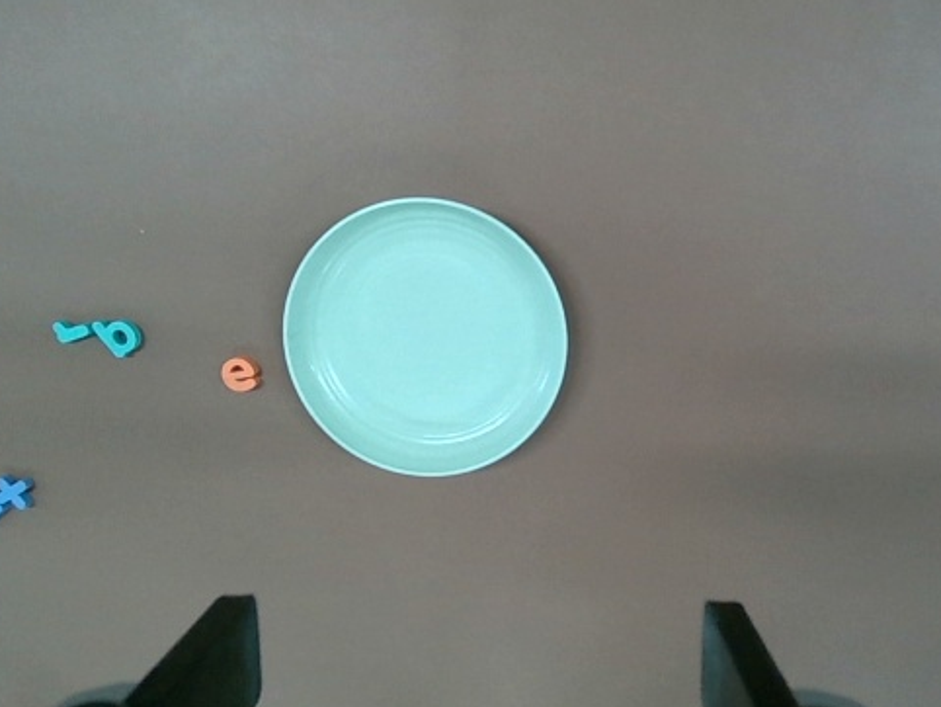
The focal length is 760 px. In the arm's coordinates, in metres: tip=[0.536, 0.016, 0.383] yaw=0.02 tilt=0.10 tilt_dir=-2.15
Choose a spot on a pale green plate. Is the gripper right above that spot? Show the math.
Pale green plate: pixel (428, 338)
Going straight down, the gripper lands at: (548, 322)
Offset right in the image ≈ -0.086 m
Offset up in the image ≈ -0.013 m
Image right, in the arm's axes = (cos(yaw), sin(yaw)) = (cos(0.02), sin(0.02)) = (1.000, 0.020)
Image up, in the arm's axes = (-sin(yaw), cos(yaw)) = (-0.020, 1.000)
Move = offset right * image right + offset up * image up = -0.086 * (1.000, 0.020) + (-0.013) * (-0.020, 1.000) = (-0.086, -0.015) m
Target = tip + move = (0.536, 0.016) + (-0.086, -0.015) = (0.450, 0.001) m
Length of the move = sqrt((-0.086)^2 + (-0.015)^2) = 0.087 m
Lined up (within 0.02 m)? 0.087 >= 0.02, so no
